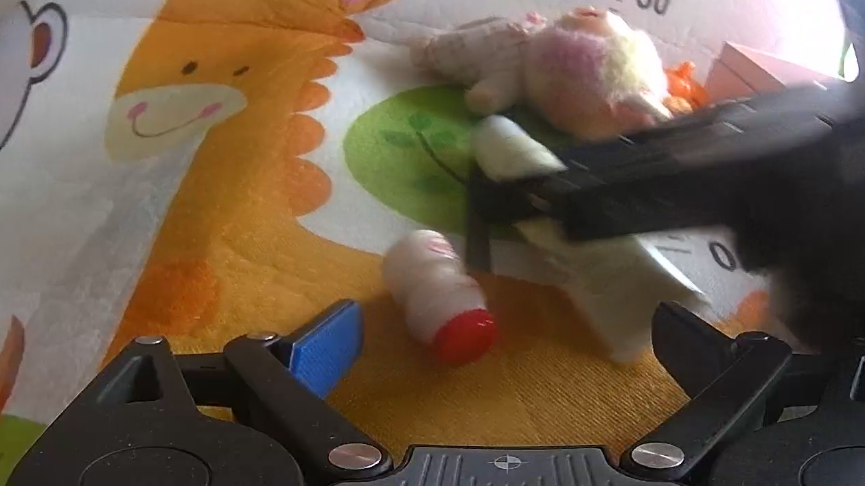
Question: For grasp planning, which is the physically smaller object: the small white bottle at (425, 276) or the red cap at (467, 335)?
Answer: The red cap

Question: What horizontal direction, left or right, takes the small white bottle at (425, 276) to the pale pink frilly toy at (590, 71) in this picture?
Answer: Right

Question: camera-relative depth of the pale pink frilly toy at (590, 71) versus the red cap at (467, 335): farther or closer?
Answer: Farther

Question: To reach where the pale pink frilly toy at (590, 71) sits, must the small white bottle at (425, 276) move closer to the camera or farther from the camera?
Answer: Farther

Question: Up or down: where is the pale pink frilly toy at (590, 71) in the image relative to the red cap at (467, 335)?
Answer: Up

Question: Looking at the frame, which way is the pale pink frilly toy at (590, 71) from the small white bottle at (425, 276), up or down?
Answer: Up

